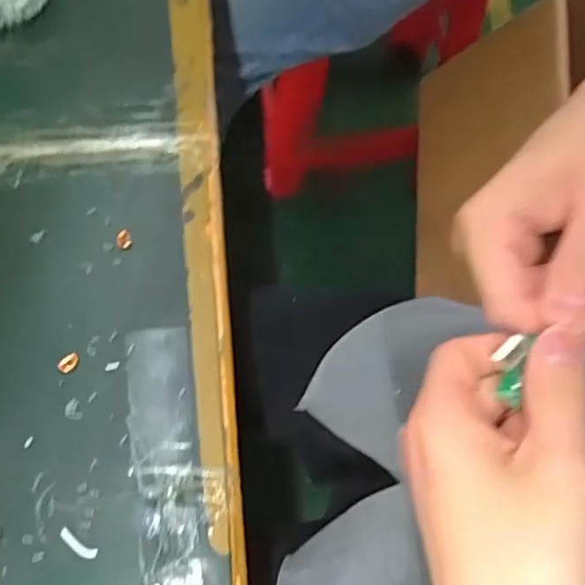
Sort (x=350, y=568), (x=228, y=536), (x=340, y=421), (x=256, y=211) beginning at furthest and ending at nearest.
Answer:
(x=256, y=211), (x=340, y=421), (x=350, y=568), (x=228, y=536)

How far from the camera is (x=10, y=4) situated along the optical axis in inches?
19.26

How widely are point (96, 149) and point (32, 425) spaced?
0.218 metres

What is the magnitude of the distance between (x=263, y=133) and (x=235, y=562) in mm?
958

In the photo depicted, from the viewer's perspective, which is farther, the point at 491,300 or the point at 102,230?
the point at 102,230

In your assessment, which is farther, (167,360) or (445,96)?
(445,96)

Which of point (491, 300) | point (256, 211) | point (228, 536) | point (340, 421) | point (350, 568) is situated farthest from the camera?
point (256, 211)

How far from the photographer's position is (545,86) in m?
0.880

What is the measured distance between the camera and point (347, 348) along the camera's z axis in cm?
50.3

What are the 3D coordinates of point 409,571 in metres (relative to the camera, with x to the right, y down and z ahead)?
(0.092, 0.221, 0.442)

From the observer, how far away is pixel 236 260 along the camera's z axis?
1196 millimetres

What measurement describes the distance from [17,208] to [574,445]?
39.7 centimetres

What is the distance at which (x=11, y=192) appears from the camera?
0.439 metres

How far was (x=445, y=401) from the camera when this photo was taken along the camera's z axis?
0.766 ft

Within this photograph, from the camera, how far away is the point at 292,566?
49.2 centimetres

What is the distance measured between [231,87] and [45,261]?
0.478m

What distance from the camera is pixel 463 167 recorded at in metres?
0.888

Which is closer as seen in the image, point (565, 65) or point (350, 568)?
point (350, 568)

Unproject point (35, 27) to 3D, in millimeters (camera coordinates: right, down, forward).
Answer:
(-214, -212, 503)

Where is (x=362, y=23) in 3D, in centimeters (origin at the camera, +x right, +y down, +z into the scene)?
(8.0, -32.8, 82.7)

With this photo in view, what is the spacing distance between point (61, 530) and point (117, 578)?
4.9 centimetres

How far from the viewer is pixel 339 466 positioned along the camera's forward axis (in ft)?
1.802

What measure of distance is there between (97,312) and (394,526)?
28.9cm
